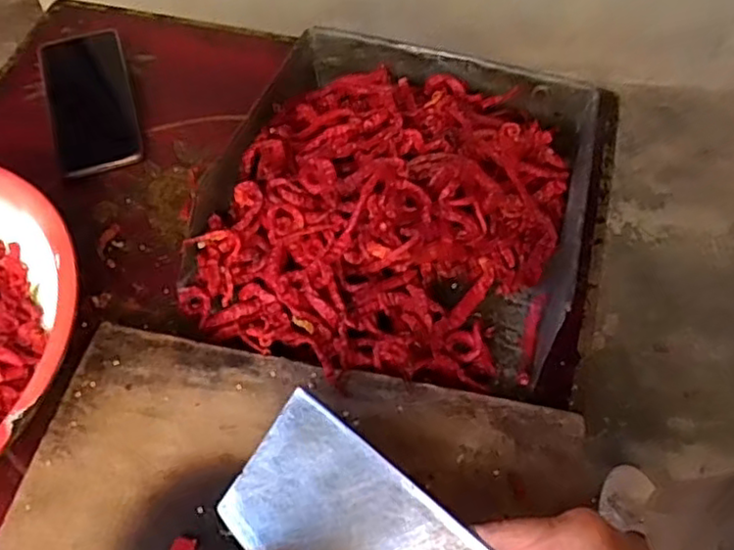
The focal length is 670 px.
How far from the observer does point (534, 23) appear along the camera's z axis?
3.876 ft

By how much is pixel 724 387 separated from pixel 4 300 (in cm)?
86.8

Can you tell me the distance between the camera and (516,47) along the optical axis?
1.219m

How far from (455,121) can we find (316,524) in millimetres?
329

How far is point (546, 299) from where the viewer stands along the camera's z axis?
19.34 inches

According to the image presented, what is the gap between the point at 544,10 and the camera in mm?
1164

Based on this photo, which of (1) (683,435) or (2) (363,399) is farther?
(1) (683,435)

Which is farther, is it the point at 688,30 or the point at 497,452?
the point at 688,30

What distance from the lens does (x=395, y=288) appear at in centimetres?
50.3

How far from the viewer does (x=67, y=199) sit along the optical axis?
584 mm

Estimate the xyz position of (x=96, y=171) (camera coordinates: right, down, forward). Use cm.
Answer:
(-23.9, -9.1, 59.5)

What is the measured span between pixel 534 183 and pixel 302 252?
19.8cm

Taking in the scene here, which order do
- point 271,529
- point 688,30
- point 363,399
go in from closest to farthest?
1. point 271,529
2. point 363,399
3. point 688,30

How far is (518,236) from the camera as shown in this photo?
530mm

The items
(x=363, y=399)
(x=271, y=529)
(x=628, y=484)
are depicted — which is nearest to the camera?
(x=271, y=529)

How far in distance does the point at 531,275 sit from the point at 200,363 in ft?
0.832

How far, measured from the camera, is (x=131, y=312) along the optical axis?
523 mm

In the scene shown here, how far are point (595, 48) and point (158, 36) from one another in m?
0.827

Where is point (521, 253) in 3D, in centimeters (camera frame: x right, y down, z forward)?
(11.9, -1.6, 51.8)

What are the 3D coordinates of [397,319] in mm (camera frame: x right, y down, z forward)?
(22, 33, 496)

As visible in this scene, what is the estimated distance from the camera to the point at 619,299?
971 millimetres

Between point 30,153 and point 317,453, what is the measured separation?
408 mm

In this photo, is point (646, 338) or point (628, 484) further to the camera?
point (646, 338)
